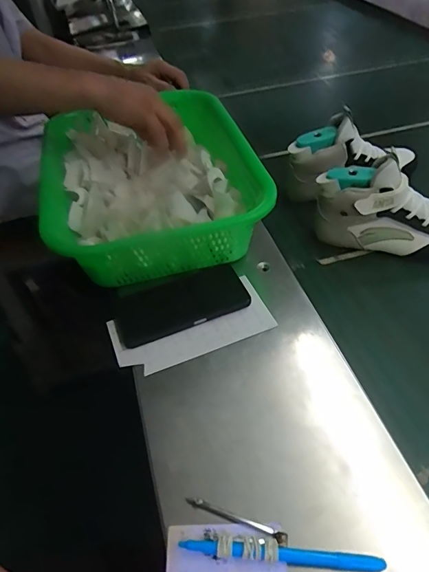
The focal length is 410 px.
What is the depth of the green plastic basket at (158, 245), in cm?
62.7
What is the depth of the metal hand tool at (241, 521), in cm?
36.0
